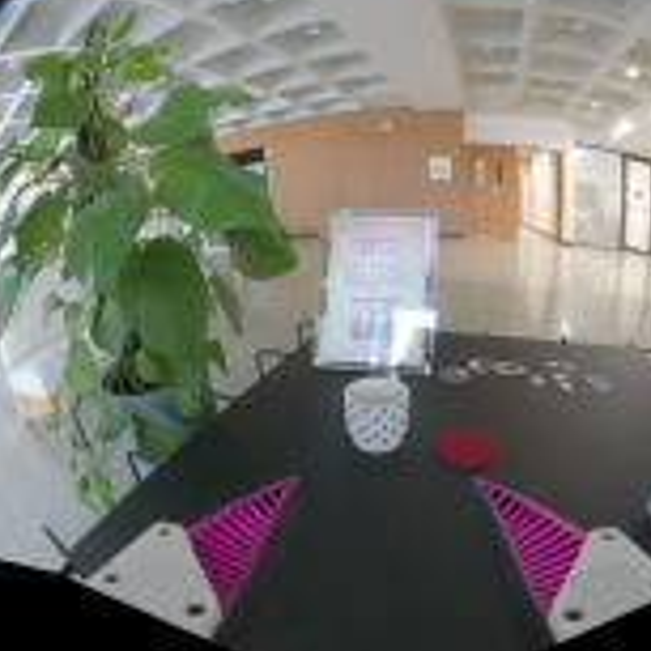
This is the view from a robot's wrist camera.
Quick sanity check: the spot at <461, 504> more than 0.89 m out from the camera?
no

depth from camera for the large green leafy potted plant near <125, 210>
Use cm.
about 48.0 cm

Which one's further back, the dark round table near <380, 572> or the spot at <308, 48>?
the spot at <308, 48>

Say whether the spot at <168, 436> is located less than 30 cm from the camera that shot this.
no

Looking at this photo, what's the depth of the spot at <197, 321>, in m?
about 0.667 m

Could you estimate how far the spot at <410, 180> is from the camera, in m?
about 6.782 m

